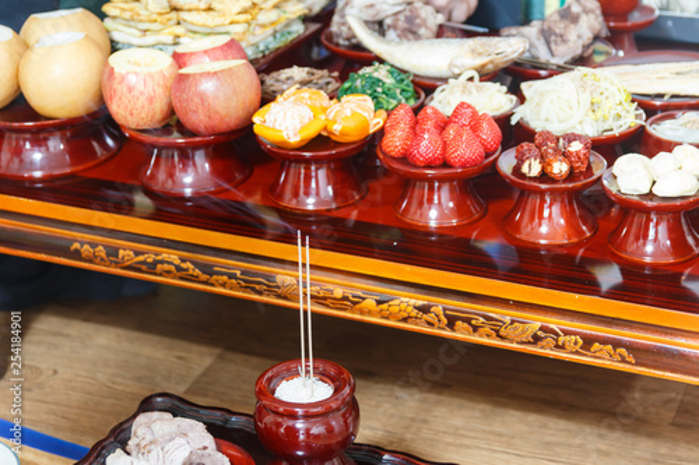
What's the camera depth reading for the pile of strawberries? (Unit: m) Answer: About 1.24 metres.
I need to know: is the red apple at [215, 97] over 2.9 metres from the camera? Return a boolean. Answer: false
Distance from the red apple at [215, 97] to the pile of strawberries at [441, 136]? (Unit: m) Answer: 0.24 metres
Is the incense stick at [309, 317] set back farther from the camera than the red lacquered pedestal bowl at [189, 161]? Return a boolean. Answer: false
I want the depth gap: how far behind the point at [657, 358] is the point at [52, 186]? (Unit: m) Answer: The point at [52, 186] is 0.26 metres farther back.
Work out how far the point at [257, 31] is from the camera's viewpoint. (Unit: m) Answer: 1.54 metres, roughly.
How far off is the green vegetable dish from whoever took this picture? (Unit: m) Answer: Depth: 1.38 metres.
